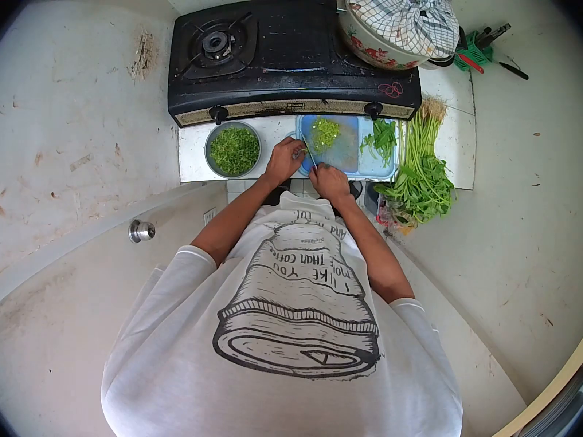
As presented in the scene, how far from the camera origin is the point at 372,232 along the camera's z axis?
1.466 feet

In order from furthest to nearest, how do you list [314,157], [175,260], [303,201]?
1. [314,157]
2. [303,201]
3. [175,260]

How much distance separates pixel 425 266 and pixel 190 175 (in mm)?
1124

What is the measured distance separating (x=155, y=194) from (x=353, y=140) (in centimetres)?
58.5

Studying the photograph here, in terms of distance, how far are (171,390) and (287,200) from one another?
1.343 feet

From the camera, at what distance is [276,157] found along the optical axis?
0.55m

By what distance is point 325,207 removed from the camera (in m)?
0.49

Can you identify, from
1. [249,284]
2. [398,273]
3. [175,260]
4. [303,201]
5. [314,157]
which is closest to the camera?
[249,284]

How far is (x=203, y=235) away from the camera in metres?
0.39

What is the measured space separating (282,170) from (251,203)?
0.13 meters

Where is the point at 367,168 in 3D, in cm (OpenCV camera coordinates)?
(23.2, -15.5, 65.2)

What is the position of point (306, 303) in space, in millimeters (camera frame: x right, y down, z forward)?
(19, 105, 262)

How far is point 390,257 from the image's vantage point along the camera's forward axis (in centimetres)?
41.0

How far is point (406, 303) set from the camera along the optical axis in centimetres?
32.6

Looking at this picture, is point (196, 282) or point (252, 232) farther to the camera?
point (252, 232)

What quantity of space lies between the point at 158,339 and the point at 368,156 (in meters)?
0.68

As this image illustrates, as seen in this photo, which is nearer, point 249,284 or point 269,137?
point 249,284

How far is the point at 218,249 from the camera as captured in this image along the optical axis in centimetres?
39.1

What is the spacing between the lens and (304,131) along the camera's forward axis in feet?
2.00

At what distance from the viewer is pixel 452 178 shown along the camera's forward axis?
658 millimetres

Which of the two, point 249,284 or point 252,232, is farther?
point 252,232

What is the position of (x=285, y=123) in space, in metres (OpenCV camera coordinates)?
(-0.017, -0.283, 0.625)

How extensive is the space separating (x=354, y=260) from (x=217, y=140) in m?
0.48
